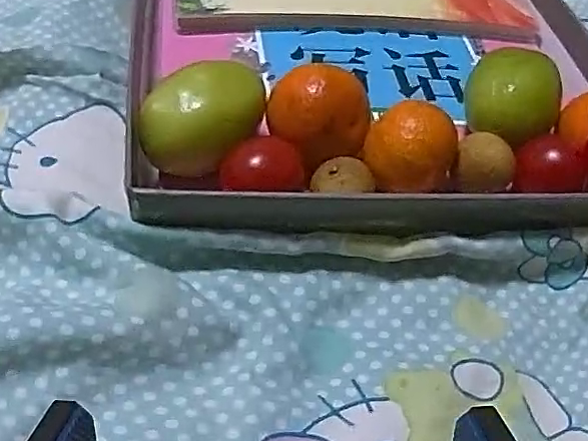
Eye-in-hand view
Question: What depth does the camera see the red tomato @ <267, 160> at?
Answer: 20.8 centimetres.

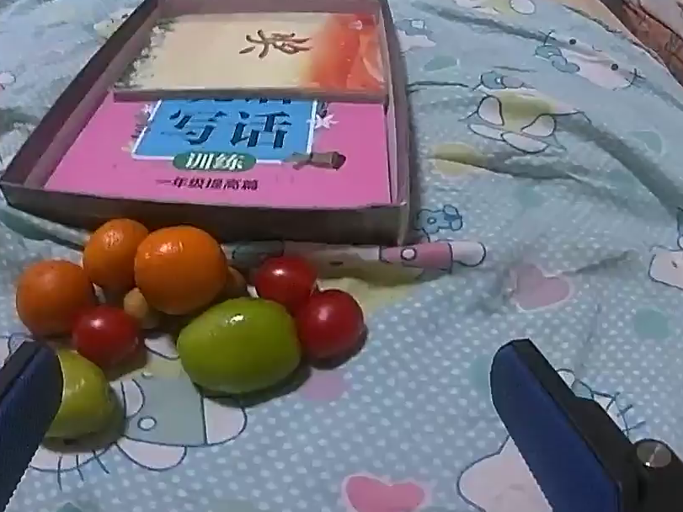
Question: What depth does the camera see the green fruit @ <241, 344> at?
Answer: 20.8 centimetres.

